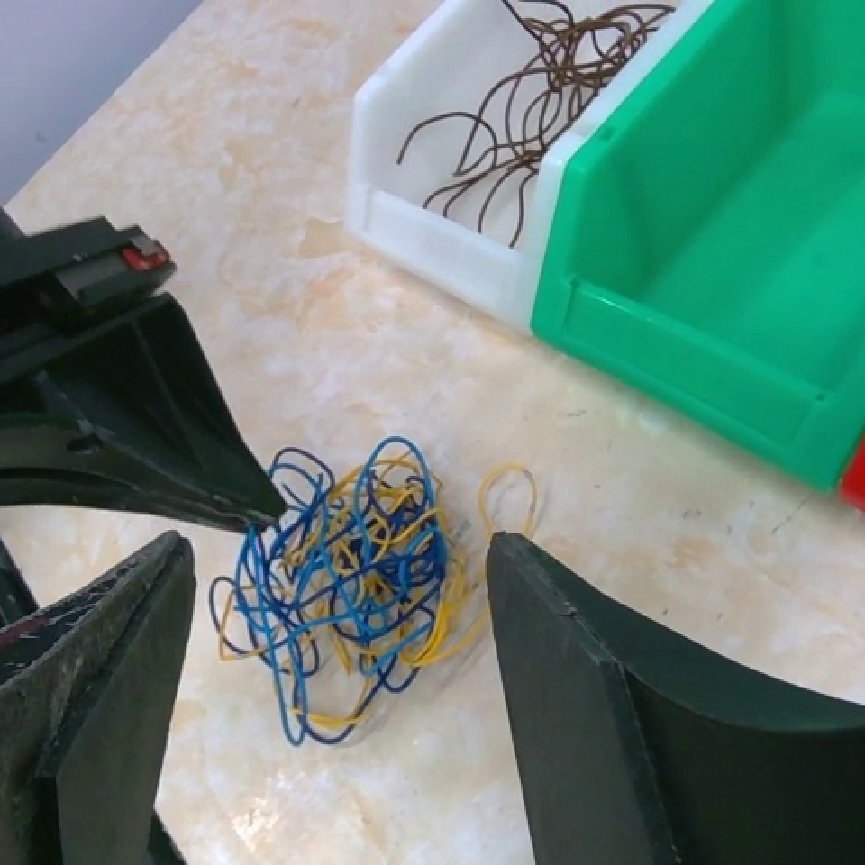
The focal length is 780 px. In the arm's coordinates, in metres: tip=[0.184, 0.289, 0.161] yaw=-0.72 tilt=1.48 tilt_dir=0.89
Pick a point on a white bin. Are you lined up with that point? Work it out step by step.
White bin: at (467, 45)
Where the gripper would land if it went straight down: (540, 727)
Offset right in the image ≈ 0.024 m (measured parallel to the ground, though from here the point appears left of the landing spot)
Offset up in the image ≈ 0.280 m
Image right, in the arm's axes = (cos(yaw), sin(yaw)) = (cos(-0.72), sin(-0.72)) = (0.752, -0.659)
Image up, in the arm's axes = (-sin(yaw), cos(yaw)) = (0.659, 0.752)
Move = offset right × image right + offset up × image up = 0.024 × (0.752, -0.659) + 0.280 × (0.659, 0.752) = (0.203, 0.195) m
Goal = tip + move = (0.184, 0.289) + (0.203, 0.195) = (0.387, 0.484) m
Length of the move = √(0.203² + 0.195²) = 0.281 m
Lined up (within 0.02 m)? 0.281 ≥ 0.02, so no
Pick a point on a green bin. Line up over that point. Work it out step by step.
Green bin: at (792, 184)
Where the gripper would land if it went straight down: (540, 727)
Offset right in the image ≈ 0.134 m
Offset up in the image ≈ 0.193 m
Image right, in the arm's axes = (cos(yaw), sin(yaw)) = (cos(-0.72), sin(-0.72)) = (0.752, -0.659)
Image up, in the arm's axes = (-sin(yaw), cos(yaw)) = (0.659, 0.752)
Move = offset right × image right + offset up × image up = 0.134 × (0.752, -0.659) + 0.193 × (0.659, 0.752) = (0.228, 0.057) m
Goal = tip + move = (0.184, 0.289) + (0.228, 0.057) = (0.412, 0.346) m
Length of the move = √(0.228² + 0.057²) = 0.235 m
Lined up to begin with (within 0.02 m)? 0.235 ≥ 0.02, so no
